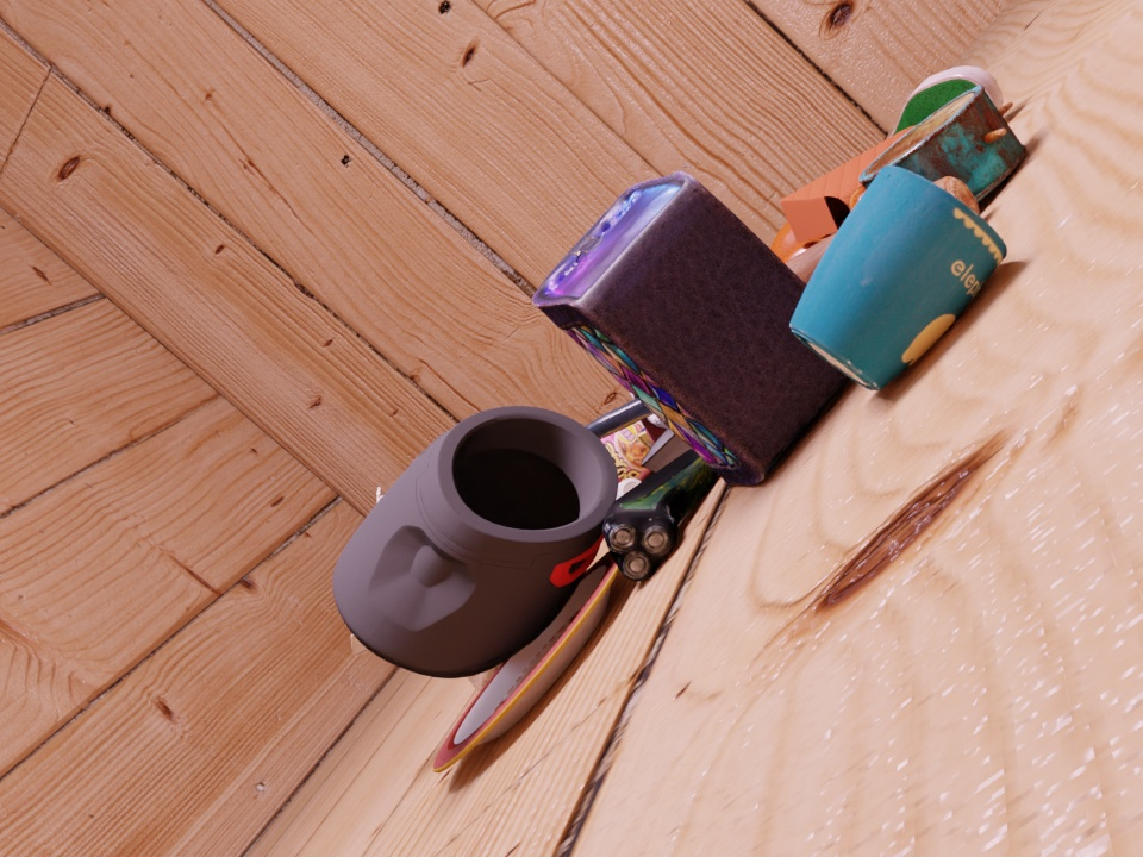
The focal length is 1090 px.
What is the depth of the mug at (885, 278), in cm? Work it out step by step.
Edge pixels: (953, 196), (827, 361)
Actual size ≈ 11.8 cm
Apparent size = √((953 − 827)² + (361 − 196)²) = 208 px
Depth = focal length × actual size / apparent size = 1090 × 11.8 / 208 = 61.8 cm
